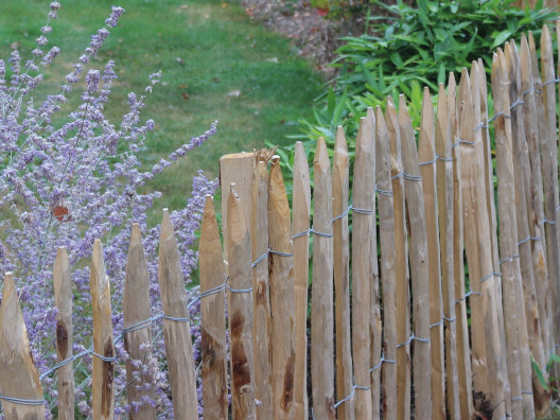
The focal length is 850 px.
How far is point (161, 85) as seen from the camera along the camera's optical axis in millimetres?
8578

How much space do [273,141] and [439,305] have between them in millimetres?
3929

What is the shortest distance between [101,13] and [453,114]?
9.30 m

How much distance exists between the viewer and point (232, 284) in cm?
226

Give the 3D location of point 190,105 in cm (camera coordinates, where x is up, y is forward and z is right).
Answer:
(99, 802, -85)

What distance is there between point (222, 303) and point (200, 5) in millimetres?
10631

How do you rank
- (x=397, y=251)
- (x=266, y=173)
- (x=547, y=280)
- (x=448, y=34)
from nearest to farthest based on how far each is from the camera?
(x=266, y=173) < (x=397, y=251) < (x=547, y=280) < (x=448, y=34)

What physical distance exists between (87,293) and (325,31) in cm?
765

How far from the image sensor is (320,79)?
881cm

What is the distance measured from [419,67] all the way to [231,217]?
3.10 metres

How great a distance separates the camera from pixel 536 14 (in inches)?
205

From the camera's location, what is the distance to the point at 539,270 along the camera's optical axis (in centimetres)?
370

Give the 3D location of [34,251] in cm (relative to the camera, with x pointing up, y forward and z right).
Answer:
(-12, 246, -71)

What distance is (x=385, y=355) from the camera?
116 inches

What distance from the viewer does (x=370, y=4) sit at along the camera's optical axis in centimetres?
883

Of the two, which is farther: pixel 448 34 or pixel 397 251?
pixel 448 34

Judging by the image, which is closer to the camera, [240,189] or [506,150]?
[240,189]

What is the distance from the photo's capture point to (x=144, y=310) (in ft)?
6.60

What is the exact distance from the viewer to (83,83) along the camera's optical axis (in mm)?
8517

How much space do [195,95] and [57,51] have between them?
18.0 ft

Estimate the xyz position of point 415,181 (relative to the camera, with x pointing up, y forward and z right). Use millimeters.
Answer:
(98, 2947, 470)

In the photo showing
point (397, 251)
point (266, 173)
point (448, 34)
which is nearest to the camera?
point (266, 173)
